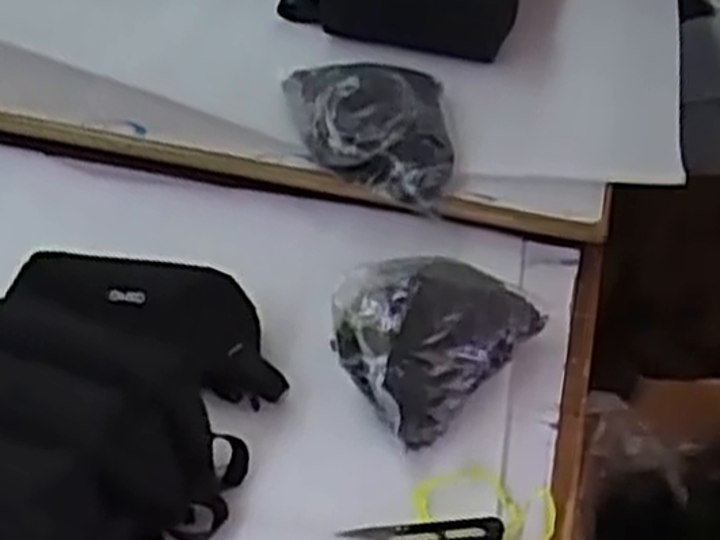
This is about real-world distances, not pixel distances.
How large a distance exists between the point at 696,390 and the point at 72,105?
0.63m

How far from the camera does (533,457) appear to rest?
749 mm

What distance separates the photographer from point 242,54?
40.83 inches

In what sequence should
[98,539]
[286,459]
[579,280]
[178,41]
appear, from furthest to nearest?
1. [178,41]
2. [579,280]
3. [286,459]
4. [98,539]

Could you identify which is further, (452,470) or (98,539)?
(452,470)

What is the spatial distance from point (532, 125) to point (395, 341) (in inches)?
26.69

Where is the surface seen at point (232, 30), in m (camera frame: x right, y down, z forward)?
(-0.122, -0.229, 1.047)

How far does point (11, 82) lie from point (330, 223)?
1.002ft

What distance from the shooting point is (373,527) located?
2.246 ft

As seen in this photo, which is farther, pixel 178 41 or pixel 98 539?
pixel 178 41

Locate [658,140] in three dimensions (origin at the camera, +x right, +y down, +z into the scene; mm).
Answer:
(370, -161, 1348)

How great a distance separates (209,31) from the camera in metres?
1.06

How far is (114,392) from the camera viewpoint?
2.175 feet

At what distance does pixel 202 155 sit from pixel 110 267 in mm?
164

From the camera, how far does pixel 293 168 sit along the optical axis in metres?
0.90

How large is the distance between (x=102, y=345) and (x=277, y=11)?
48.1 cm

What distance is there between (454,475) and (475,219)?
0.26m

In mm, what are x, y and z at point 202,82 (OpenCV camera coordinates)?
(-156, -186, 1080)

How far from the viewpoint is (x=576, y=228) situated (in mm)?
877

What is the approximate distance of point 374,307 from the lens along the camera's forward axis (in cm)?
72.1

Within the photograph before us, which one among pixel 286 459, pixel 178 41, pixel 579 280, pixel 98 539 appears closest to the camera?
pixel 98 539

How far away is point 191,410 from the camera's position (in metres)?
0.69

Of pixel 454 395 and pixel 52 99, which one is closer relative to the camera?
pixel 454 395
